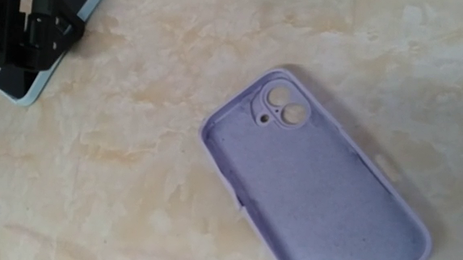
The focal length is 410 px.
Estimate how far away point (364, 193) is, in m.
0.221
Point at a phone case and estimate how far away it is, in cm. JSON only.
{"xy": [345, 238], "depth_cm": 21.6}
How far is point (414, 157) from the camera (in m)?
0.218
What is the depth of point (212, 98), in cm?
29.5
